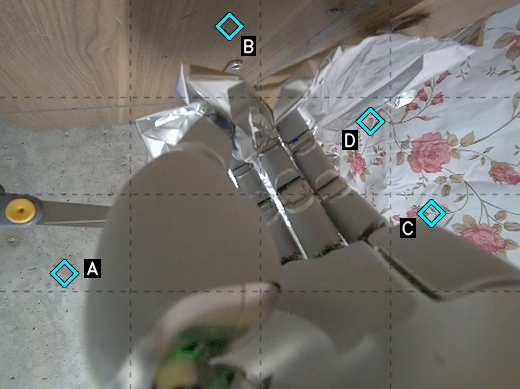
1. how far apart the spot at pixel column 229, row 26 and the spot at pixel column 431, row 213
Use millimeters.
The segment joining the spot at pixel column 229, row 26 and the spot at pixel column 431, row 213 has a length of 538 millimeters.
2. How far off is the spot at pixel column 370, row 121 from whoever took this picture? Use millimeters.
The distance from the camera to the spot at pixel column 370, row 121 is 639 millimeters.
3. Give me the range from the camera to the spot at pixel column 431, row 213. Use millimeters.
The spot at pixel column 431, row 213 sits 544 millimeters from the camera.
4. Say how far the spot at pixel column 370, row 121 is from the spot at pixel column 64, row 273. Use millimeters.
The distance separating the spot at pixel column 370, row 121 and the spot at pixel column 64, row 273 is roughly 948 millimeters.
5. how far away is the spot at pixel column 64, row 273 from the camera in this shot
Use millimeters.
Measured from the camera, the spot at pixel column 64, row 273 is 692 millimeters away.
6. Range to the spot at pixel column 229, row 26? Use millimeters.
In camera coordinates, the spot at pixel column 229, row 26 has a depth of 283 millimeters.
